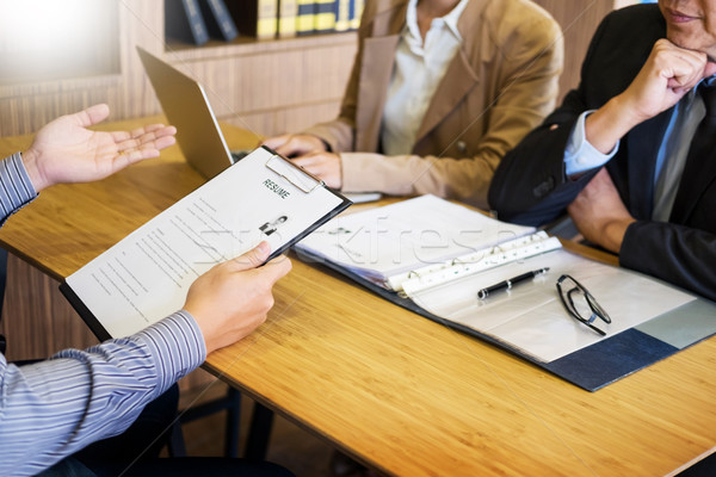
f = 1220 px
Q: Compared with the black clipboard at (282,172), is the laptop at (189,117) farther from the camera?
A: Yes.
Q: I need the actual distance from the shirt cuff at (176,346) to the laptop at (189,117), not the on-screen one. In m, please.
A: 0.58 meters.
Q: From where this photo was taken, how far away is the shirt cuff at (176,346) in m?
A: 1.33 meters.
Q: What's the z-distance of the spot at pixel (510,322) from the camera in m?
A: 1.46 meters.
